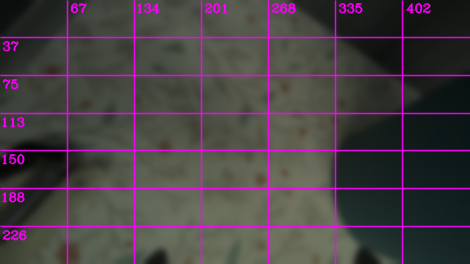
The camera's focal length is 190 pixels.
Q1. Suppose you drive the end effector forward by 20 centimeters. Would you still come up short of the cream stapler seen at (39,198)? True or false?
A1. False

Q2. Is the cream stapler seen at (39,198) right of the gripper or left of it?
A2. Left

